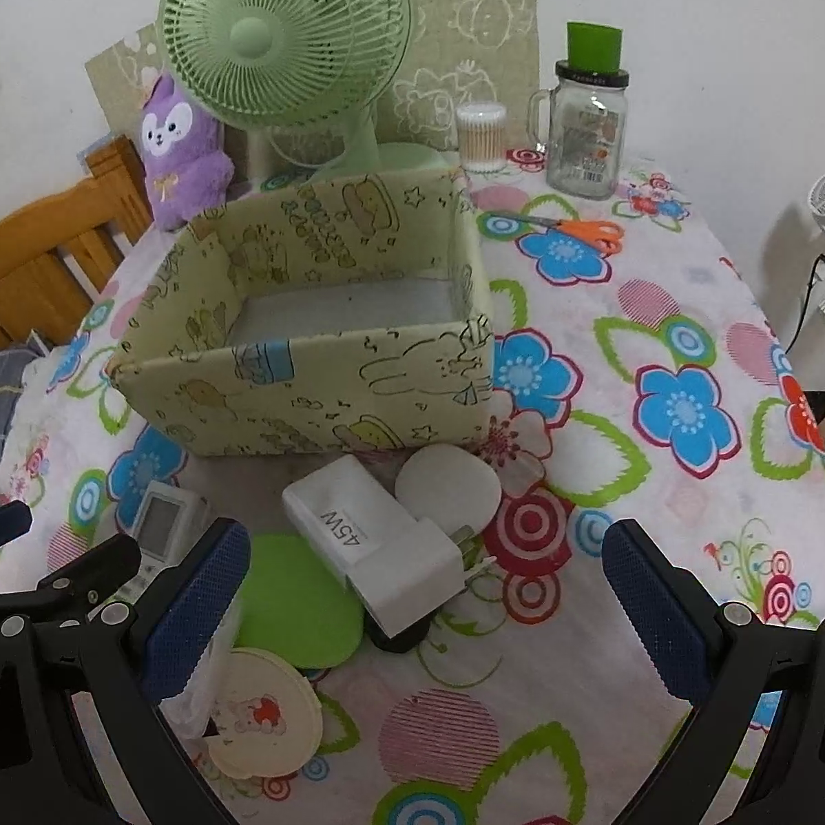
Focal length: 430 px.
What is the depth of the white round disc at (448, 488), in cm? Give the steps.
True size ~ 5.5 cm
Edge pixels: (405, 462), (494, 516)
Size in pixels = sqrt((494 - 405)**2 + (516 - 462)**2) = 104 px
Depth = focal length * true size / size in pixels = 430 * 5.5 / 104 = 22.7 cm
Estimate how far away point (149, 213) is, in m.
0.493
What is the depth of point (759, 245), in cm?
53.8
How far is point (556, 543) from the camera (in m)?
0.206
